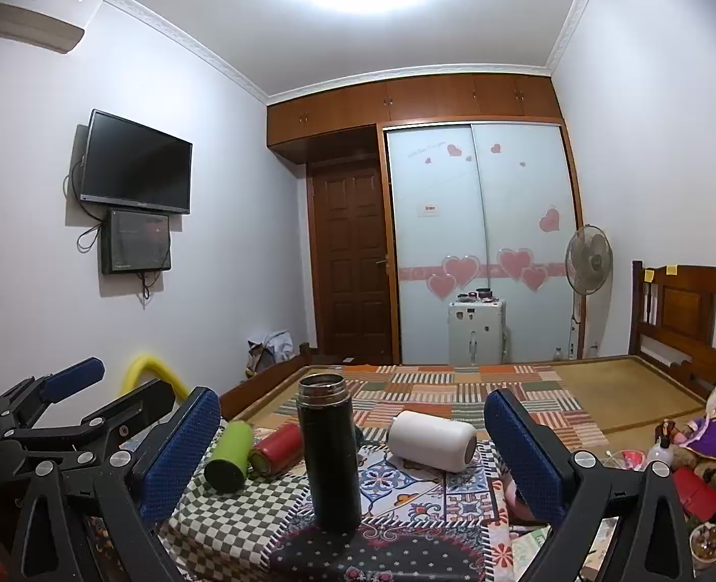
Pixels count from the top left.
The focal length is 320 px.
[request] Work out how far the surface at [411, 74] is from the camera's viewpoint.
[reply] 2.19 m
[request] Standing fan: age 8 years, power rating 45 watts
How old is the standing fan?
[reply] The standing fan is 8 years old.
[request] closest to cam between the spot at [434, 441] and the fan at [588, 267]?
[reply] the spot at [434, 441]
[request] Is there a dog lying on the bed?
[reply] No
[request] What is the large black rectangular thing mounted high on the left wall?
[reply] A flat-screen TV
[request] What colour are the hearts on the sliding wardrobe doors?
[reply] Pink
